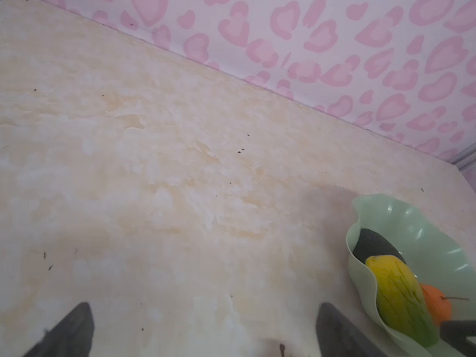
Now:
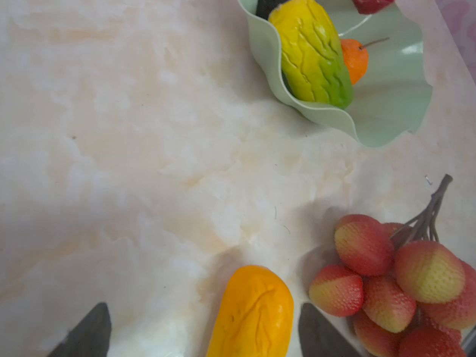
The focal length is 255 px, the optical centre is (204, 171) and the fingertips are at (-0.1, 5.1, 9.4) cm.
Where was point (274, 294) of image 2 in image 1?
out of view
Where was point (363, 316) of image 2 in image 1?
out of view
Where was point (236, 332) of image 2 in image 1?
out of view
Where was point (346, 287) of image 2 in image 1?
out of view
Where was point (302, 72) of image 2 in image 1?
[391, 305]
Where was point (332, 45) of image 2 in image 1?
[416, 295]
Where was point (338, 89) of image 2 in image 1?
[422, 328]
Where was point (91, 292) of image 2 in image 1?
out of view
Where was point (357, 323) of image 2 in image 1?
out of view
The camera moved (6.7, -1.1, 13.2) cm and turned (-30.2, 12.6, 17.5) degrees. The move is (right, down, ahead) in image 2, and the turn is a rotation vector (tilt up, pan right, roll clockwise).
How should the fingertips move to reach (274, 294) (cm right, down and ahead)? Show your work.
In image 1: out of view, so can't triangulate
Depth ≈ 15.6 cm
Right of the camera ≈ 4.3 cm
Down from the camera ≈ 7.0 cm
From the fingertips = (right, down, depth) − fingertips = (4.3, 7.0, 15.6) − (-0.1, 5.1, 9.4) = (4.4, 1.9, 6.2) cm
Would closing now pinch that exact spot? no
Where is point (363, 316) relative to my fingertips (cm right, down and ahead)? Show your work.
In image 1: out of view, so can't triangulate
Depth ≈ 20.5 cm
Right of the camera ≈ 12.9 cm
Down from the camera ≈ 10.9 cm
From the fingertips = (right, down, depth) − fingertips = (12.9, 10.9, 20.5) − (-0.1, 5.1, 9.4) = (13.0, 5.8, 11.1) cm
Would closing now pinch that exact spot? no
